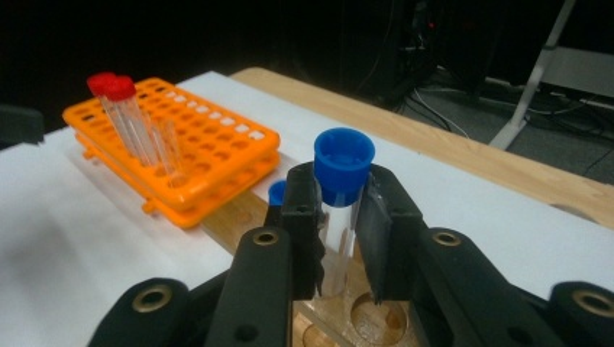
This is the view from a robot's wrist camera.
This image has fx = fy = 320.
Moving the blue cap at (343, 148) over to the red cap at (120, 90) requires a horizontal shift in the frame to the left.
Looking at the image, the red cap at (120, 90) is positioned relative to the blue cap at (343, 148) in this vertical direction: up.
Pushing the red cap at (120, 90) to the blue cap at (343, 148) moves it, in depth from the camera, closer
